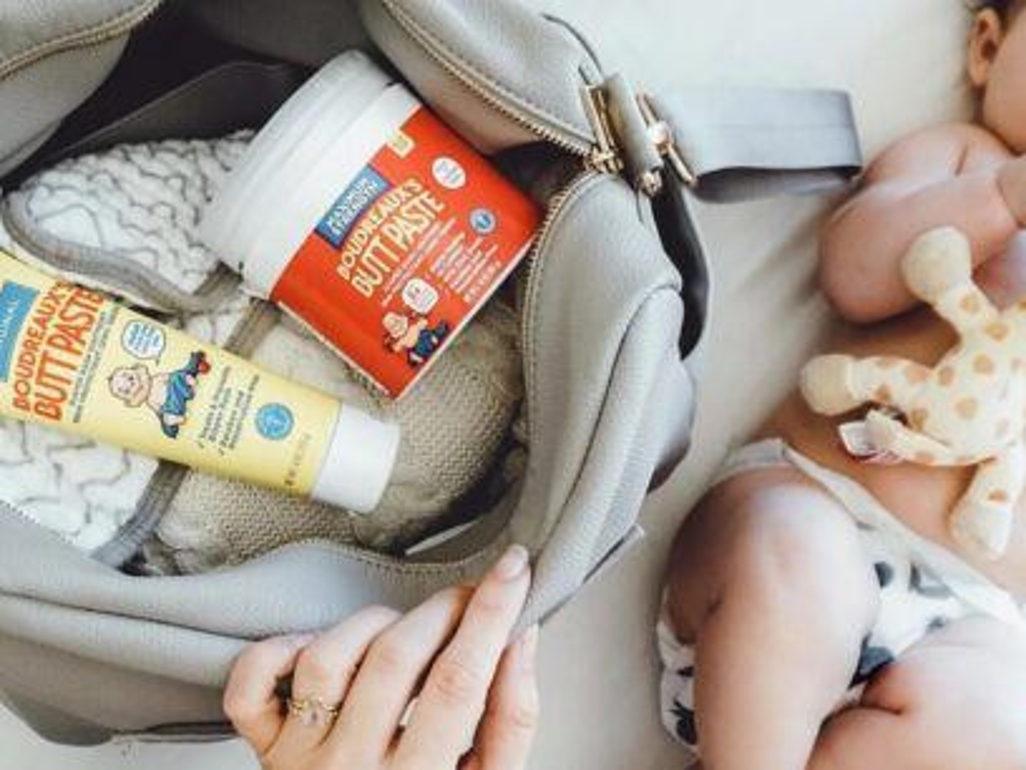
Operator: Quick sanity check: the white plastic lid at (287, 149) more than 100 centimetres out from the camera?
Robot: Nope.
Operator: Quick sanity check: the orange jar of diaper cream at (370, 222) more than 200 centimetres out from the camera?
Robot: Nope.
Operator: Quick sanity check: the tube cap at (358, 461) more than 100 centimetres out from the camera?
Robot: Nope.
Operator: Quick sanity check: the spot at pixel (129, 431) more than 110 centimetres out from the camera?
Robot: Nope.
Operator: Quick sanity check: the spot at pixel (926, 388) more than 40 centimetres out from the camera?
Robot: Yep.
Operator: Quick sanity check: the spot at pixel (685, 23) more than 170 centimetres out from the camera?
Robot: Nope.
